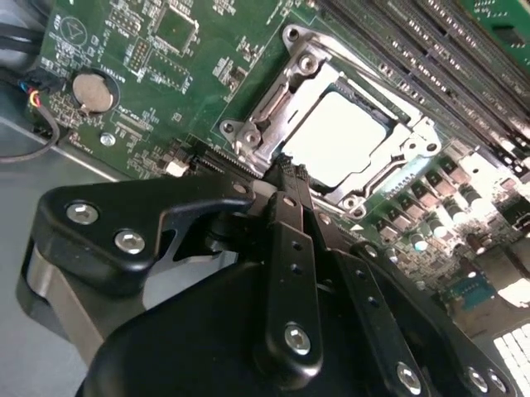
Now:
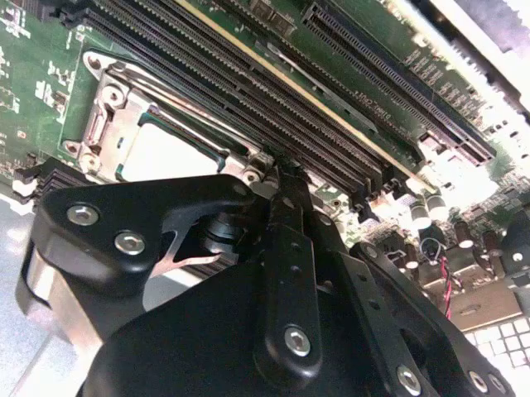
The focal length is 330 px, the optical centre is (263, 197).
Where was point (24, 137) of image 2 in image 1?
[178, 120]
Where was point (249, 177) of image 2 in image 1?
[411, 146]
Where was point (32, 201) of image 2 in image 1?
hidden
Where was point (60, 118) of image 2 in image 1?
[228, 97]
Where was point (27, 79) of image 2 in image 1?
[211, 56]
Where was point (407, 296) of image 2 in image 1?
on the gripper
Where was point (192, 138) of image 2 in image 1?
[369, 107]
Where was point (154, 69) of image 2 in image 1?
[347, 41]
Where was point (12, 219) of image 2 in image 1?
hidden
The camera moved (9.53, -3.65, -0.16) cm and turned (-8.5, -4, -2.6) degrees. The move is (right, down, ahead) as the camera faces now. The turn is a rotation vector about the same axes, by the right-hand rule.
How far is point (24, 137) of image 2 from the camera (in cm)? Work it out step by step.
Same point in image 1: (178, 120)
Lens distortion: small
Without the rotation = (178, 120) rotated by (8.5, 4, 2.6) degrees = (204, 64)
Shift in x = 204 − 24 = 180 px
Pixels from centre = 204 − 263 = -59 px
Depth = (focal length × move right − pixels from centre × move ahead) ÷ shift = (330 × 9.53 − (-59) × (-0.16)) ÷ 180 = (3144.9 − 9.44) ÷ 180 = 3135.46 ÷ 180 = 17.4 cm
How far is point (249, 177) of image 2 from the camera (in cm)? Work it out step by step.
Same point in image 1: (411, 146)
Lens distortion: small
Without the rotation = (411, 146) rotated by (8.5, 4, 2.6) degrees = (449, 99)
Shift in x = 449 − 249 = 200 px
Pixels from centre = 449 − 263 = 186 px
Depth = (focal length × move right − pixels from centre × move ahead) ÷ shift = (330 × 9.53 − 186 × (-0.16)) ÷ 200 = (3144.9 − (-29.76)) ÷ 200 = 3174.66 ÷ 200 = 15.9 cm
